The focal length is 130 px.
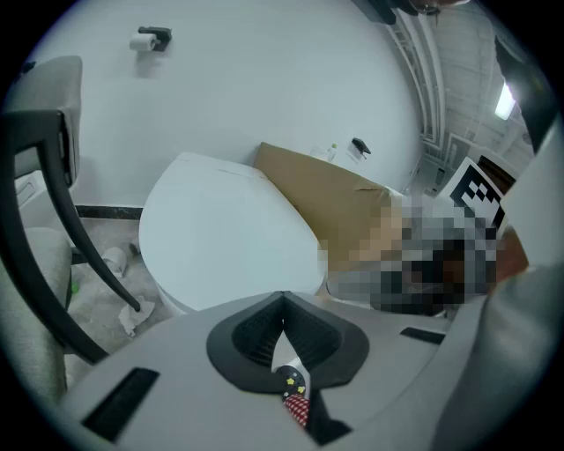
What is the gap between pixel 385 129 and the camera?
46.55 inches

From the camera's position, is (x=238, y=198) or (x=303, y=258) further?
(x=238, y=198)

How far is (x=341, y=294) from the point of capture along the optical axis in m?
0.118

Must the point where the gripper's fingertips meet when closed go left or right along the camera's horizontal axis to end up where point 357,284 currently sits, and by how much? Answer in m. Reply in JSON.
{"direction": "right", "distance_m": 0.063}

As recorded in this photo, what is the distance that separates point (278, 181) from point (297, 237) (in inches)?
14.03

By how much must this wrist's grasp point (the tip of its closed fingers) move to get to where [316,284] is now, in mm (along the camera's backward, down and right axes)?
(-88, 39, 50)

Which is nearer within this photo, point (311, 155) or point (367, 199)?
point (367, 199)

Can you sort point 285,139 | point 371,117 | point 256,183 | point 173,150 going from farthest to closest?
point 371,117 > point 285,139 > point 173,150 > point 256,183

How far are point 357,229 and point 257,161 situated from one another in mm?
716

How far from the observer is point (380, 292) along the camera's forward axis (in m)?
0.090

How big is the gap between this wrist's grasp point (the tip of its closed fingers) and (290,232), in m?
0.192

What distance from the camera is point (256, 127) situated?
2.360 feet

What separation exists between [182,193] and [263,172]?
0.510 meters

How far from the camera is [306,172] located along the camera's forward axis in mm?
443

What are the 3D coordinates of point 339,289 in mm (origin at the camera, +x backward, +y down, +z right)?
(-120, 64, 60)

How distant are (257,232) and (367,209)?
25.4cm

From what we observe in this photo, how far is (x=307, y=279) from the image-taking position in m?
0.199

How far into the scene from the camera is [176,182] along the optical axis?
26.8 centimetres

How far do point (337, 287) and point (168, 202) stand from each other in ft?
0.978

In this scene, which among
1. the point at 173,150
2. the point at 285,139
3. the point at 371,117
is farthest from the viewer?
the point at 371,117

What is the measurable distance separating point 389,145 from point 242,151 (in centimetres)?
198.4

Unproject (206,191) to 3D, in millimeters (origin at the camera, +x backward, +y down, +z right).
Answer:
(-295, -83, -177)

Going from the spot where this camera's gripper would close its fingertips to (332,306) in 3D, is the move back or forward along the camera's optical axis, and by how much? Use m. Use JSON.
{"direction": "back", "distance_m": 0.035}

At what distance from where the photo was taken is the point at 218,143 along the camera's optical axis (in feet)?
2.228

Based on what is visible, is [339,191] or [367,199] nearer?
[367,199]

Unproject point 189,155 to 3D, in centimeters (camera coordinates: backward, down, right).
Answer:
(-46.8, -30.2, -38.8)

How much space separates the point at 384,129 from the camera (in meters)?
1.186
